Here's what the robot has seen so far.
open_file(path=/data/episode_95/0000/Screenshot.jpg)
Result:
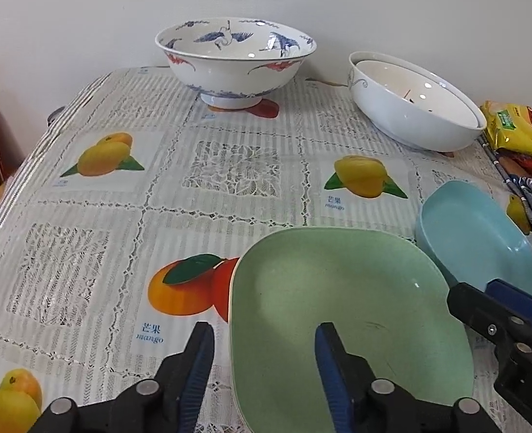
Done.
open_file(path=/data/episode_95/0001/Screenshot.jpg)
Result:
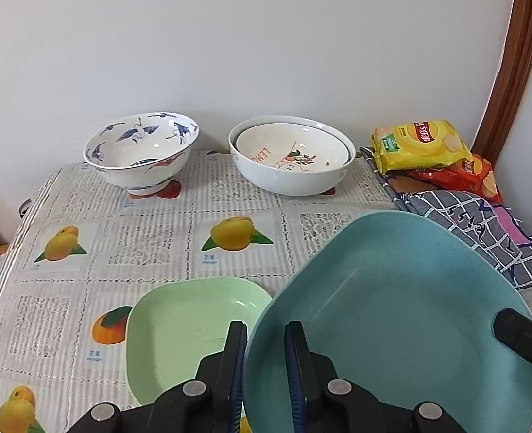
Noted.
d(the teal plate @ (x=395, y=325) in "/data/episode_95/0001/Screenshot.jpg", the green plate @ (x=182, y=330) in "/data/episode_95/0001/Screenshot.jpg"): 8.2 inches
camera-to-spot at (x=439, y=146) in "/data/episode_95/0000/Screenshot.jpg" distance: 11.8 inches
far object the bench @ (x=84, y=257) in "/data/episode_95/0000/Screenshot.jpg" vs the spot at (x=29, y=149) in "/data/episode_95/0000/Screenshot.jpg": The spot at (x=29, y=149) in "/data/episode_95/0000/Screenshot.jpg"
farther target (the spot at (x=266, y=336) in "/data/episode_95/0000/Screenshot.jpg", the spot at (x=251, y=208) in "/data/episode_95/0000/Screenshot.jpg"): The spot at (x=251, y=208) in "/data/episode_95/0000/Screenshot.jpg"
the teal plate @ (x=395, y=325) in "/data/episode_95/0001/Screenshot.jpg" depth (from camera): 5.0 inches
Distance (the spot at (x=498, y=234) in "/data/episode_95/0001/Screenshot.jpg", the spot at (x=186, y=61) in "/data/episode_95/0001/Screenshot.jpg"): 23.3 inches
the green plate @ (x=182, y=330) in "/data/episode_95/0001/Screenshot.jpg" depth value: 10.5 inches
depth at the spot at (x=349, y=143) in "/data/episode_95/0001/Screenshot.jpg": 18.2 inches
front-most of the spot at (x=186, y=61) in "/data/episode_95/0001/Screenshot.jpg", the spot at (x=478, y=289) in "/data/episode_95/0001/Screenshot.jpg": The spot at (x=478, y=289) in "/data/episode_95/0001/Screenshot.jpg"
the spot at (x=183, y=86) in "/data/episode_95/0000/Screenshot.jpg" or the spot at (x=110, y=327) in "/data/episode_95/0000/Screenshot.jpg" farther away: The spot at (x=183, y=86) in "/data/episode_95/0000/Screenshot.jpg"
